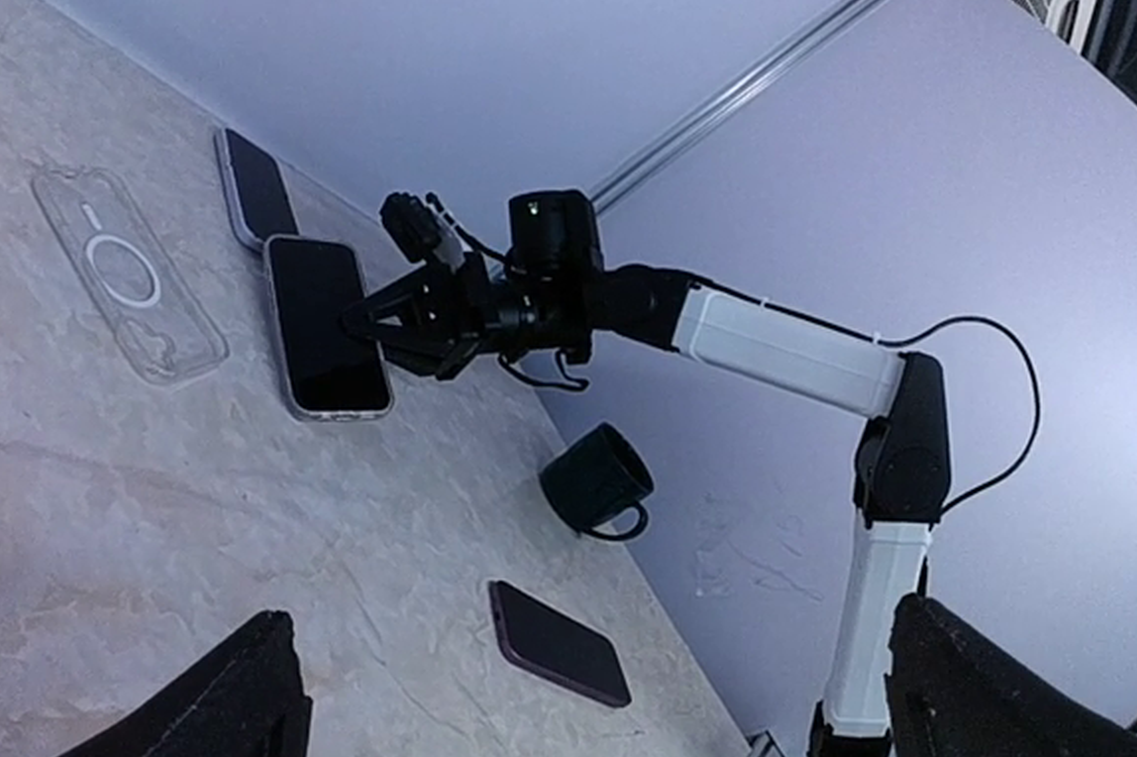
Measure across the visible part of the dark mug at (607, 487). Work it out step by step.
Physical span: about 10.5 cm
Edge pixels: (565, 522), (641, 460)
Span in pixels = sqrt((641 - 565)^2 + (522 - 460)^2) = 98 px
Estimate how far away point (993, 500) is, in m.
0.71
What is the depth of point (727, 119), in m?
1.01
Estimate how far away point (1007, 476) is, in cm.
71.2
